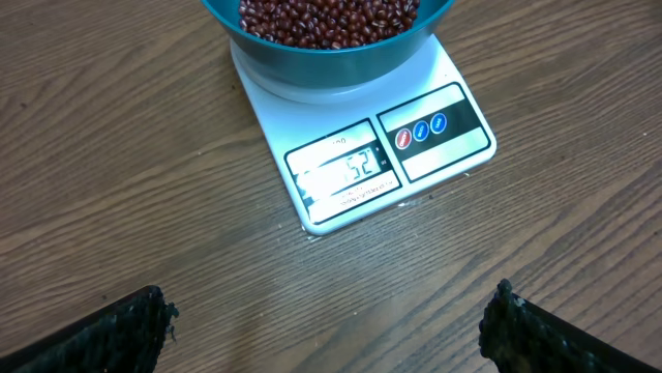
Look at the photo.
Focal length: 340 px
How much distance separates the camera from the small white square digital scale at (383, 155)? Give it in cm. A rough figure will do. 24cm
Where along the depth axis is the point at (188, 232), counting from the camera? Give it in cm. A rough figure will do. 24cm
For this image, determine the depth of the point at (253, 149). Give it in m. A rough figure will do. 0.26m
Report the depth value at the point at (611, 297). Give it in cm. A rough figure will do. 23cm
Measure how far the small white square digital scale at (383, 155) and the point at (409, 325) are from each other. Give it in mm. 116mm
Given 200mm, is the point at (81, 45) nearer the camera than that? no
